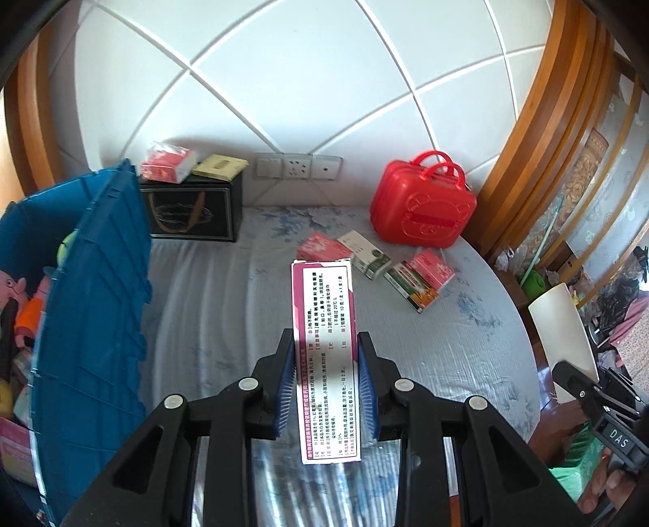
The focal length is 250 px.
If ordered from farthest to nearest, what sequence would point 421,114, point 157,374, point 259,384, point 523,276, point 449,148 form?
point 523,276 → point 449,148 → point 421,114 → point 157,374 → point 259,384

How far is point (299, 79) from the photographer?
464 mm

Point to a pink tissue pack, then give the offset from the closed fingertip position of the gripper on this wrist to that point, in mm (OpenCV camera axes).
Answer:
[322, 247], offset (-1, -99, 454)

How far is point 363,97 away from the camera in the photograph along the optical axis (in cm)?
53.1

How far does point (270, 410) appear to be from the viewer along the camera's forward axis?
7.1 centimetres

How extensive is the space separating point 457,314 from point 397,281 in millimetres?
204

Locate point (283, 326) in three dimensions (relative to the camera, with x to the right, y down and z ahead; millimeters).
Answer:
(-81, 105, 501)

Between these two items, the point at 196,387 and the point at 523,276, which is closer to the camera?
the point at 196,387

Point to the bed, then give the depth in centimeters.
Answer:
[227,308], 49.7 centimeters

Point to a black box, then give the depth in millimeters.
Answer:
(194, 211), 519 millimeters

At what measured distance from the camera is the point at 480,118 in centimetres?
59.8

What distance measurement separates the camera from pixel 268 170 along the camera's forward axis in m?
0.646

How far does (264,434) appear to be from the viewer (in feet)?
0.218

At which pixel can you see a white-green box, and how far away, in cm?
[365,254], 63.4 cm

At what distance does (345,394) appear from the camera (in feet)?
0.334

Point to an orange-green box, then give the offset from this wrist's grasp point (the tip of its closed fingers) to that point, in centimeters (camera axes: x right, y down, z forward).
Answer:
(411, 286), offset (22.9, -0.6, 48.7)

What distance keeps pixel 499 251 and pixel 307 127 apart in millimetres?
1050

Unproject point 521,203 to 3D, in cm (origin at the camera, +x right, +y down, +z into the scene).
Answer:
(82.6, -30.1, 77.0)

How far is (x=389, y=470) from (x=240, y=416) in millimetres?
453

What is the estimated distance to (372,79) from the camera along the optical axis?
19.33 inches

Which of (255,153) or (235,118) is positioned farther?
(255,153)

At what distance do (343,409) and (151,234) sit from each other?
68.1 cm

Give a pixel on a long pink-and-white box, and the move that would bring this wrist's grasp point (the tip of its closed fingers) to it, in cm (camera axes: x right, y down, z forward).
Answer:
[324, 349], offset (0.1, -0.2, -2.3)
